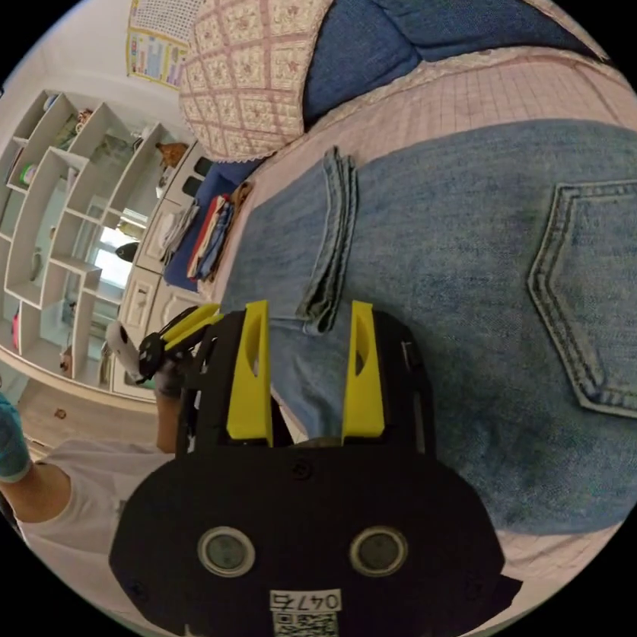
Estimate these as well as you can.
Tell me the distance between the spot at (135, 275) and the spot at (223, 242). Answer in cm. 90.2 cm
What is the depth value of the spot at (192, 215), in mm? 824 mm
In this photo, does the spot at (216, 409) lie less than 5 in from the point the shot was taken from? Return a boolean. true
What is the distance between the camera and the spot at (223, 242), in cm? 65.2 cm
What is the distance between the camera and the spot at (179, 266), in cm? 87.6 cm
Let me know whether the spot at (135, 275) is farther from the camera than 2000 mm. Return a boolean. false
